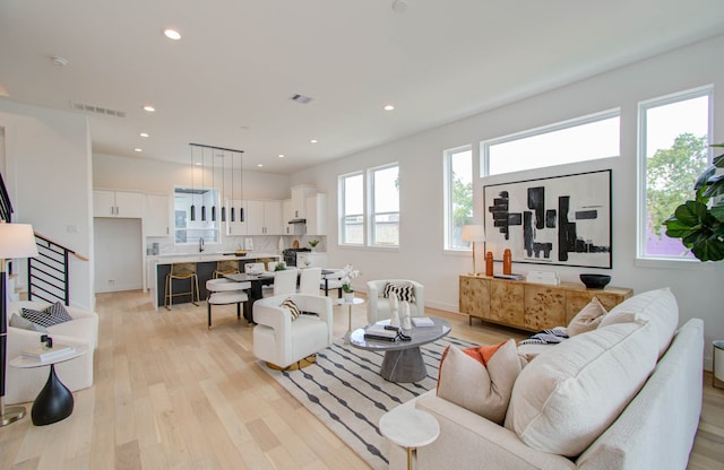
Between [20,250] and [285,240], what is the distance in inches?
290

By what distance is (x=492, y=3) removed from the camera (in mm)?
2555

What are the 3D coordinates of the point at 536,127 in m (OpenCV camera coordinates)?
(2.31, -1.43, 4.34)

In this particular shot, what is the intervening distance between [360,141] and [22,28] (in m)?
4.63

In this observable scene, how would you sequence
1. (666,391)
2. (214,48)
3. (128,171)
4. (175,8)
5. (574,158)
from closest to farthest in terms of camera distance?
(666,391) → (175,8) → (214,48) → (574,158) → (128,171)

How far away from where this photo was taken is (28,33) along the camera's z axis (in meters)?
2.83

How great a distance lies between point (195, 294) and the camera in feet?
21.2

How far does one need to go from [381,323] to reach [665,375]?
6.93 feet

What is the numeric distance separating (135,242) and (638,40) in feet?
31.0

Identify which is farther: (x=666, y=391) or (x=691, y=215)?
(x=691, y=215)

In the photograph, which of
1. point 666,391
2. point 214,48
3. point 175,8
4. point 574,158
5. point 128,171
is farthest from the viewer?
point 128,171

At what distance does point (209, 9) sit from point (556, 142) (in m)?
4.13

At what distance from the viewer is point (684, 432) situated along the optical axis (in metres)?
1.71

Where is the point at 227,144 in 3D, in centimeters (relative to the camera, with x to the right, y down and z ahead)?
(-266, -180, 649)

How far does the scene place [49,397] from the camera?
2.47 meters

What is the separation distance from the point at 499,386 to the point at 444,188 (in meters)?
4.41

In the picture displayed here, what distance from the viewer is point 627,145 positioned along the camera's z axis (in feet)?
11.7

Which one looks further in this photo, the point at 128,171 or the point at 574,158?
the point at 128,171

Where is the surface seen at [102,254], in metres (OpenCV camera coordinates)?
(-5.86, 0.45, 7.39)

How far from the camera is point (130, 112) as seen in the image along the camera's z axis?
4.70 meters

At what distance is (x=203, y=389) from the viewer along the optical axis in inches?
116

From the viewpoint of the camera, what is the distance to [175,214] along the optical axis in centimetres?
813

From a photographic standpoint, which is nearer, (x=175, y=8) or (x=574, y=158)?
(x=175, y=8)
